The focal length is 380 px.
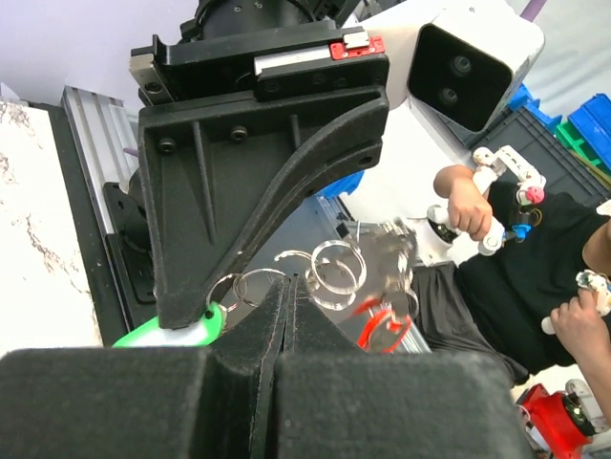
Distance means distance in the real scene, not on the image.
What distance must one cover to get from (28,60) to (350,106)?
2.053 feet

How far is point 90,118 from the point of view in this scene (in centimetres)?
60.7

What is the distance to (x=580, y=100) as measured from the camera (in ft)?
6.387

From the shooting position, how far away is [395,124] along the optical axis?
242.4 cm

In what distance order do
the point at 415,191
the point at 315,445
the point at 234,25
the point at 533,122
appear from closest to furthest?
1. the point at 315,445
2. the point at 234,25
3. the point at 533,122
4. the point at 415,191

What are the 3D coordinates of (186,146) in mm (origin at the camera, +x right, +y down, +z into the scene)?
(-51, -36, 155)

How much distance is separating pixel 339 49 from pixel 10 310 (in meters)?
0.414

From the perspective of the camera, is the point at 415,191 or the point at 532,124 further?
the point at 415,191

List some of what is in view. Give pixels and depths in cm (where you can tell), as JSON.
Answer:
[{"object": "green tag", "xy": [174, 333], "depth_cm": 14.2}, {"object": "rings", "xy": [333, 270]}, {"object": "red keyring", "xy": [381, 320]}]

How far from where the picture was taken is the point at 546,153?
1.833 meters

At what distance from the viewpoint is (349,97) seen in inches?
5.67

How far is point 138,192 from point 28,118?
0.858 ft

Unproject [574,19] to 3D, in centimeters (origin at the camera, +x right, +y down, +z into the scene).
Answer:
(143.4, -115.3, 199.6)

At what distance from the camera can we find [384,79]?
0.144 meters

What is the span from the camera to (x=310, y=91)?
0.471ft

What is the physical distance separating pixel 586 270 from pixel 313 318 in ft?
3.491

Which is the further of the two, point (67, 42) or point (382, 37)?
point (67, 42)

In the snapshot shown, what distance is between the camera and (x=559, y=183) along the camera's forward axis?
177.5 centimetres
